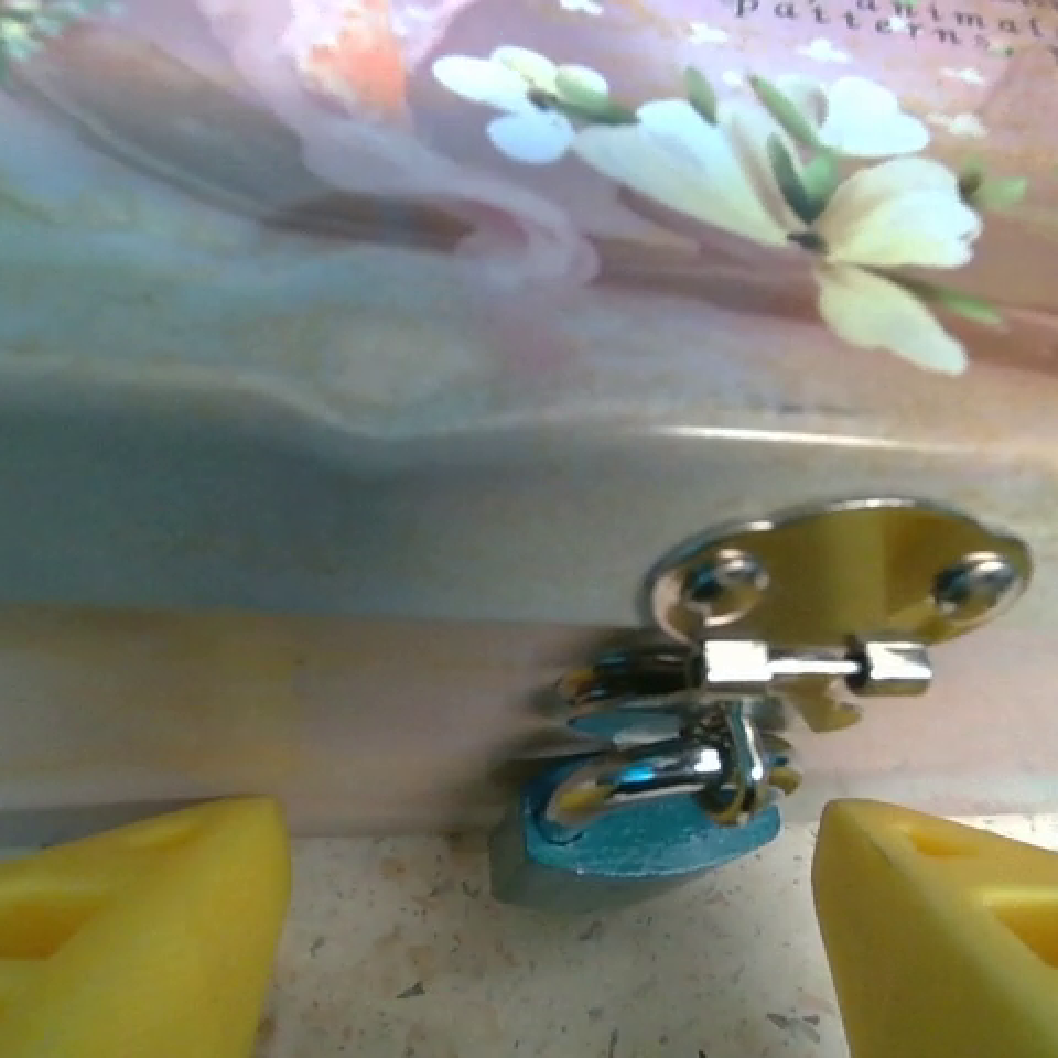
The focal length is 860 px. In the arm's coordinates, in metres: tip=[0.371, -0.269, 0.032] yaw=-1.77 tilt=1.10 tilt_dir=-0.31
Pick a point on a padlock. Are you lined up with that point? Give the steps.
Padlock: pixel (631, 821)
Spot straight below the gripper: (549, 843)
Error right in the picture ≈ 0.008 m
Error up in the picture ≈ 0.001 m
Picture right, in the arm's axes = (cos(yaw), sin(yaw)) = (cos(-1.77), sin(-1.77)) = (-0.198, -0.980)
Picture up, in the arm's axes = (-sin(yaw), cos(yaw)) = (0.980, -0.198)
Move = error right × picture right + error up × picture up = 0.008 × (-0.198, -0.980) + 0.001 × (0.980, -0.198) = (-0.001, -0.008) m
Target = tip + move = (0.371, -0.269) + (-0.001, -0.008) = (0.370, -0.277) m
Length of the move = √((-0.001)² + (-0.008)²) = 0.008 m
Lined up (within 0.02 m)? 0.008 < 0.02, so yes
